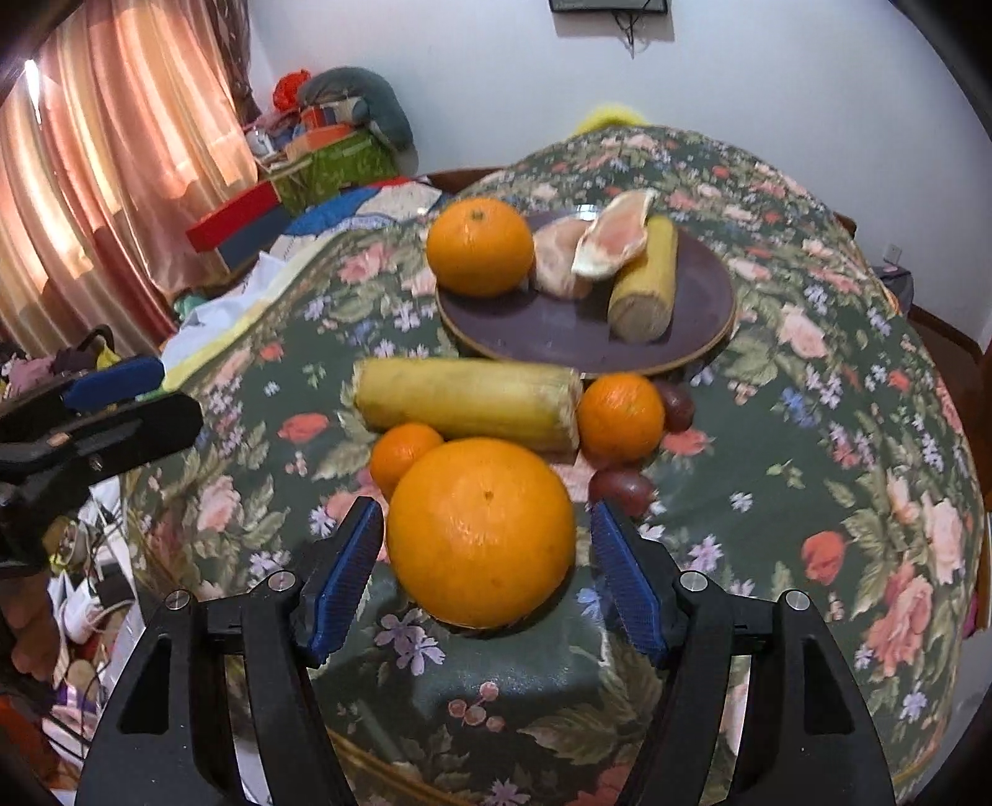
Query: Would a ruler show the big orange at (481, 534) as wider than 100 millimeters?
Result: No.
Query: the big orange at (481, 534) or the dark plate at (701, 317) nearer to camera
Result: Should be the big orange.
